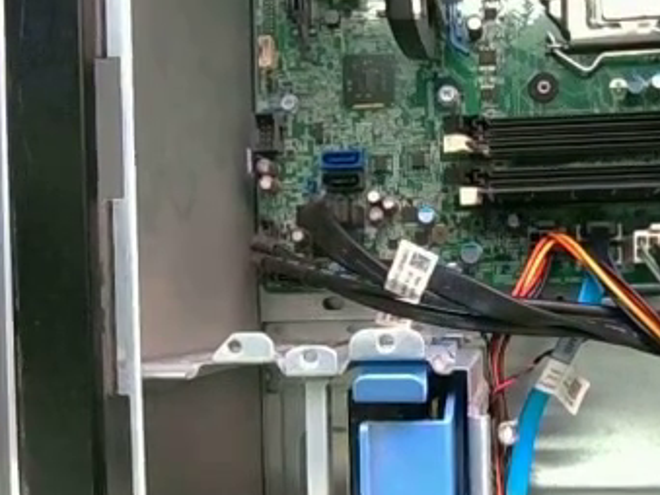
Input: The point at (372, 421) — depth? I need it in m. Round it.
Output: Approximately 0.18 m.
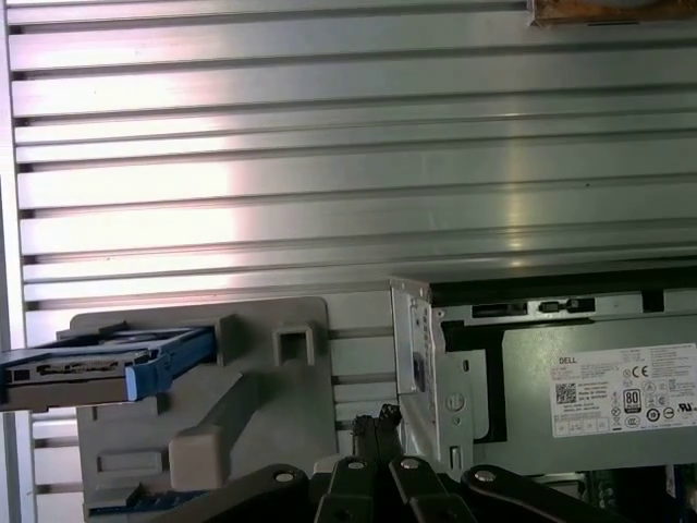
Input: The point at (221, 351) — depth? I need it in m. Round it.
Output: Approximately 0.33 m.
